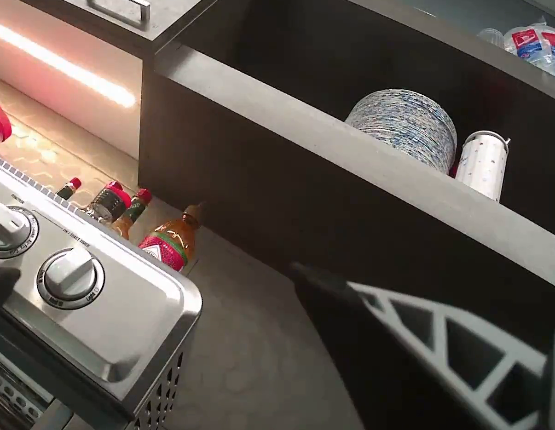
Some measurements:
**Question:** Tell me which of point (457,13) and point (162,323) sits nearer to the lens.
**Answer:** point (162,323)

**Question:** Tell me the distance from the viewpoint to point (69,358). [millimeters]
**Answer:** 291

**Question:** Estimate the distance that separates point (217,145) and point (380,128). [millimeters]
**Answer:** 246

